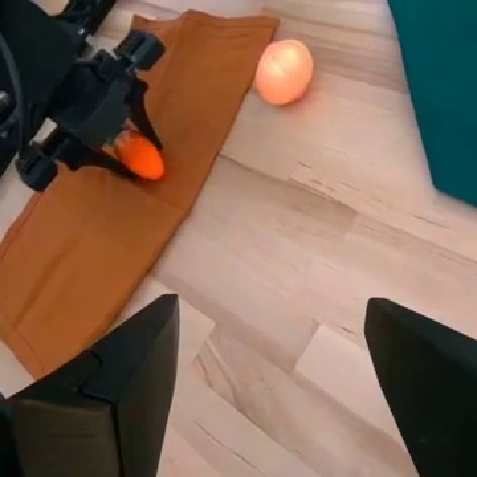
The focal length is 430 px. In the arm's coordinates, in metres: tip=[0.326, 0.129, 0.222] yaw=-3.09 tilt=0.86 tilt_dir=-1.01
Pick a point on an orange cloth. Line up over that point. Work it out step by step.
Orange cloth: pixel (93, 229)
Going straight down, the gripper lands at: (407, 374)
Error right in the picture ≈ -0.299 m
Error up in the picture ≈ 0.162 m
Picture right, in the arm's axes = (cos(yaw), sin(yaw)) = (cos(-3.09), sin(-3.09)) = (-0.999, -0.052)
Picture up, in the arm's axes = (-sin(yaw), cos(yaw)) = (0.052, -0.999)
Move = error right × picture right + error up × picture up = -0.299 × (-0.999, -0.052) + 0.162 × (0.052, -0.999) = (0.307, -0.146) m
Target = tip + move = (0.326, 0.129) + (0.307, -0.146) = (0.633, -0.017) m
Distance to move = √(0.307² + (-0.146)²) = 0.340 m
Lined up before moving (within 0.02 m)? 0.340 ≥ 0.02, so no
